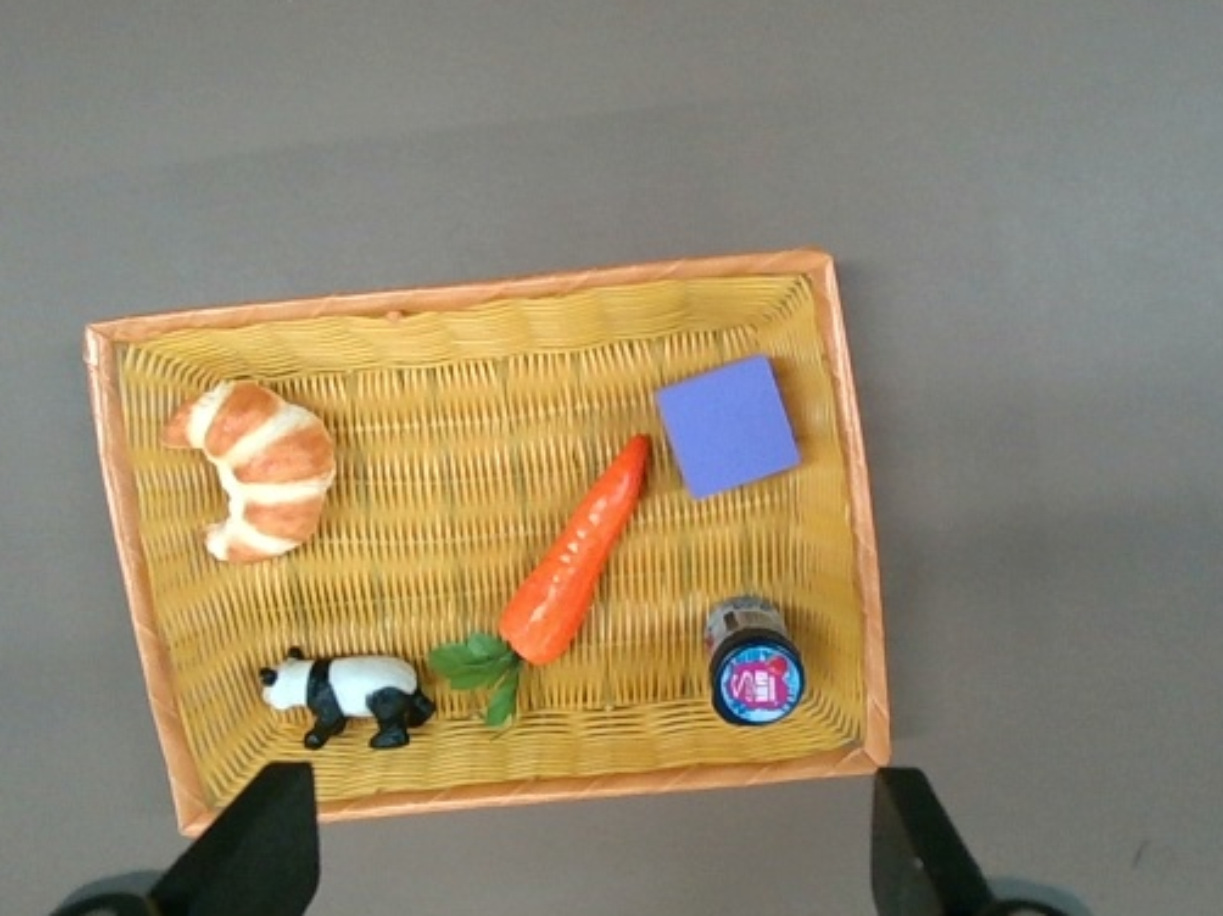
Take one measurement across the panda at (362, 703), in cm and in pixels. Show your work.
Real size ≈ 9.6 cm
Opposite edges: (264, 695), (434, 709)
Size in pixels = √((434 - 264)² + (709 - 695)²) = 171 px
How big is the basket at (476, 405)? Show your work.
Real size ≈ 39.6 cm
Opposite edges: (124, 582), (868, 506)
Size in pixels = √((868 - 124)² + (582 - 506)²) = 748 px
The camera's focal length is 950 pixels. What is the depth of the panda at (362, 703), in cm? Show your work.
Depth = focal length × real size / size in pixels = 950 × 9.6 / 171 = 53.3 cm
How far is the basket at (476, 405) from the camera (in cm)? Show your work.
Depth = focal length × real size / size in pixels = 950 × 39.6 / 748 = 50.3 cm
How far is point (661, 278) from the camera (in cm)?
48.8
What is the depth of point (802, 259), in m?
0.486
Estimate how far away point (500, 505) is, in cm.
55.7
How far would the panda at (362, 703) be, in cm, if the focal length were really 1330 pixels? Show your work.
Depth = focal length × real size / size in pixels = 1330 × 9.6 / 171 = 74.7 cm
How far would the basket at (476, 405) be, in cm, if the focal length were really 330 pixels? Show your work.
Depth = focal length × real size / size in pixels = 330 × 39.6 / 748 = 17.5 cm
